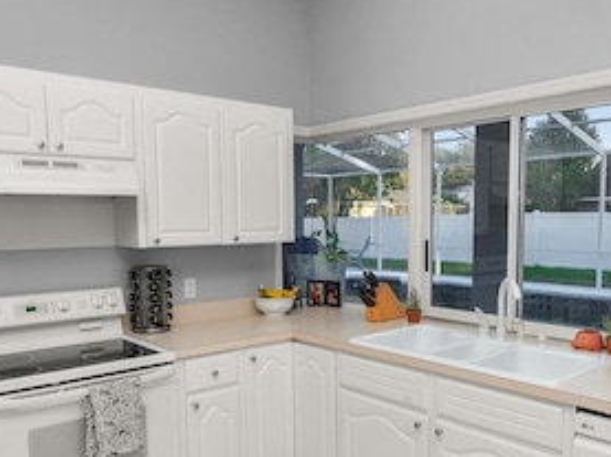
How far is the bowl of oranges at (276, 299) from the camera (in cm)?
353.1
